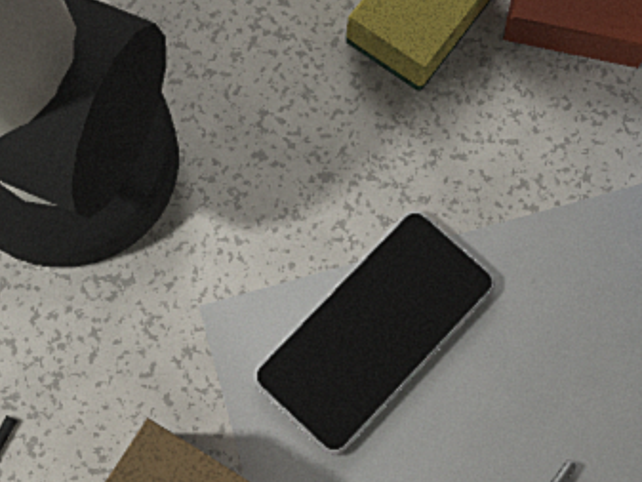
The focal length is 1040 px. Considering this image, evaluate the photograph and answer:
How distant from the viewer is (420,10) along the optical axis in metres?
0.621

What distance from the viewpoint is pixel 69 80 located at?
462mm

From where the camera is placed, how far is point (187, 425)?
1.892ft

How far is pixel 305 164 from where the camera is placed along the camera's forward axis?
62.4cm

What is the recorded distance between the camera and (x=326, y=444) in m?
0.567
